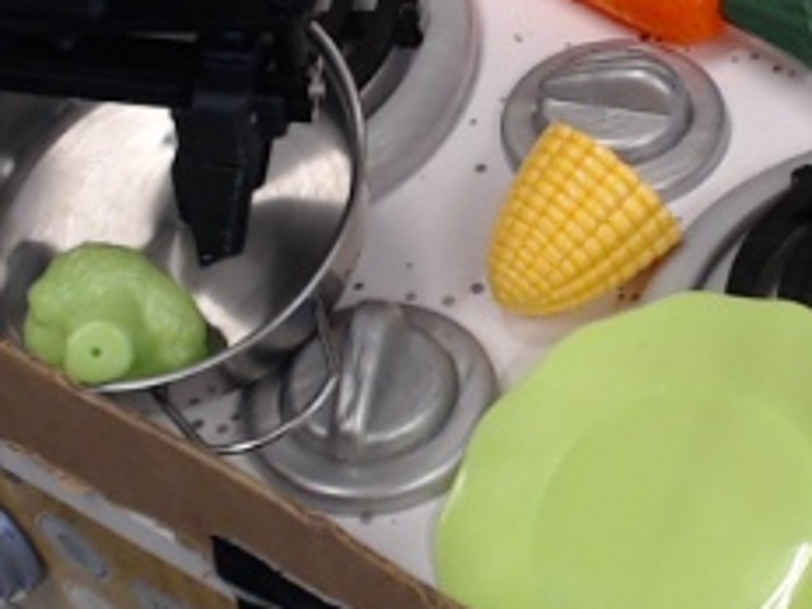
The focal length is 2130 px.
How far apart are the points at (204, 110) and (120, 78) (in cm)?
2.1
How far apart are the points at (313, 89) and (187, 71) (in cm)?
2.4
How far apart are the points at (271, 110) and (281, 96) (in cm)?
0.5
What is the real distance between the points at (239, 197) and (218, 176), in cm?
0.7
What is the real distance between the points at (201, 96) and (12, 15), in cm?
3.7
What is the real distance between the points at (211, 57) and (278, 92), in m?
0.01
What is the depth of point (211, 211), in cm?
42.3
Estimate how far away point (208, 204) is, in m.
0.42
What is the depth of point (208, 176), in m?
0.41
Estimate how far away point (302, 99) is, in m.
0.41
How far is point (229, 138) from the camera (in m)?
0.41
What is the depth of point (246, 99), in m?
0.40
